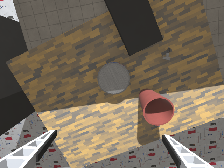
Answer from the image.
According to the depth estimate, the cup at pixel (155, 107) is 328mm from the camera.
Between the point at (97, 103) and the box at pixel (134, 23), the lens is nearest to the box at pixel (134, 23).
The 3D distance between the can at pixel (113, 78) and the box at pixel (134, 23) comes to 139mm.
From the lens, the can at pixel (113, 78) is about 320mm away.
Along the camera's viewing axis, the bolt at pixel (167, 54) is 325mm out.
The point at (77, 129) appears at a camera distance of 395mm.
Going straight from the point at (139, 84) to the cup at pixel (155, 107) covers 77mm.
